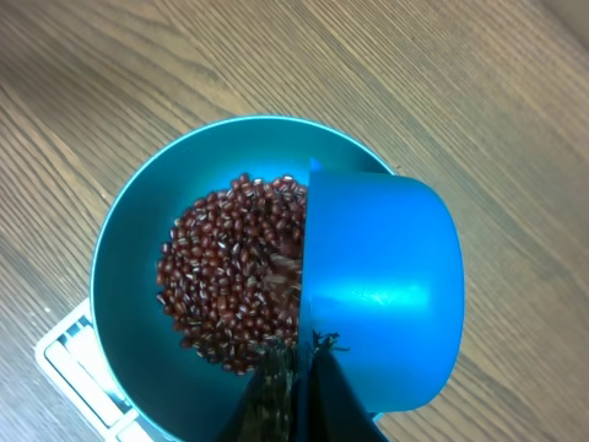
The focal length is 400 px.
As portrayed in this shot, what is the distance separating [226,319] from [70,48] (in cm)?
23.5

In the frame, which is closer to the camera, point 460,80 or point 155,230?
point 155,230

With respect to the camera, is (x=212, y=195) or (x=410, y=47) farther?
(x=410, y=47)

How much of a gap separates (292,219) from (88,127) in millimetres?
176

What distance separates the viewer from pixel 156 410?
0.191 m

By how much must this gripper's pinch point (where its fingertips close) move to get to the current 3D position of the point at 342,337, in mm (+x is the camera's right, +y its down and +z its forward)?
(9, -4, 8)

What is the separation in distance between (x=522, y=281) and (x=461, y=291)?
0.240 m

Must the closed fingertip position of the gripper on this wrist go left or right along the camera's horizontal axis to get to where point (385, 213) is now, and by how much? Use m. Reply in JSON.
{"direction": "right", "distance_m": 0.023}

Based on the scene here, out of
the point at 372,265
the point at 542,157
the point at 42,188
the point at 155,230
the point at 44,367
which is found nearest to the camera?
the point at 372,265

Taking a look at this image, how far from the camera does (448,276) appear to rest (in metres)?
0.107

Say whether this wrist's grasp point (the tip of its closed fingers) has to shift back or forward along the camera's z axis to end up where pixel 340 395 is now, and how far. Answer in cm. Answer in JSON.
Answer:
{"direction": "back", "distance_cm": 2.8}

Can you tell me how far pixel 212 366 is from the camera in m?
0.240

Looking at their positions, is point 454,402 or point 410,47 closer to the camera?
point 454,402

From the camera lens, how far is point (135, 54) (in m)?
0.303

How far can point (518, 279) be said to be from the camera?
30.7 cm

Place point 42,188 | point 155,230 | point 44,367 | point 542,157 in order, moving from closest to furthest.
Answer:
point 155,230 → point 44,367 → point 42,188 → point 542,157

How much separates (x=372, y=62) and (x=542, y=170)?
0.165 meters

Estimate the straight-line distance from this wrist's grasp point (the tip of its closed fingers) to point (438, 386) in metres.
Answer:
0.041

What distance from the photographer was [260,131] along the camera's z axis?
209 mm

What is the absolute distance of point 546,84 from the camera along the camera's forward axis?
0.323 meters

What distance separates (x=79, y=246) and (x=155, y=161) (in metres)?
0.134

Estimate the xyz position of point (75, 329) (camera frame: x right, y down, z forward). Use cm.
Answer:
(-14.5, 7.2, 26.8)

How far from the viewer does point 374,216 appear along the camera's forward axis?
112 millimetres

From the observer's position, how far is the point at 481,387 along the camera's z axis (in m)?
0.297

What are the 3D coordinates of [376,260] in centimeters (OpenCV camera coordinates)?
(2.2, 1.1, 10.5)

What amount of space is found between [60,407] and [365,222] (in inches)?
10.90

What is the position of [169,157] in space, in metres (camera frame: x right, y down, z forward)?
(-0.062, -0.031, 0.200)
